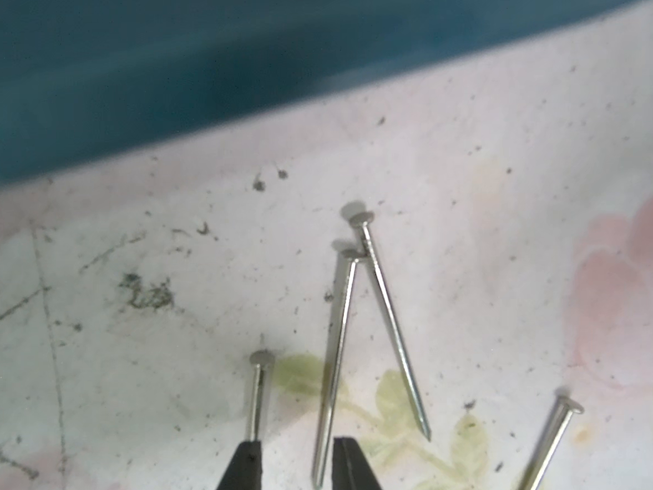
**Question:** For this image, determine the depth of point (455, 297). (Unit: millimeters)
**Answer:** ~113 millimeters

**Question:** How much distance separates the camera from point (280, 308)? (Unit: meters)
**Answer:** ~0.101 meters

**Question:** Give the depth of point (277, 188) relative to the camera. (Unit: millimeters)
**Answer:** ~94 millimeters

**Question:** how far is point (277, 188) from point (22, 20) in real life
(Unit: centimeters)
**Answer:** ~6.3 centimeters

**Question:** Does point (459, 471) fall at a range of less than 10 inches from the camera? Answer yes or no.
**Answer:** yes

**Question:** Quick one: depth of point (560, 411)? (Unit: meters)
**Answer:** ~0.132 meters

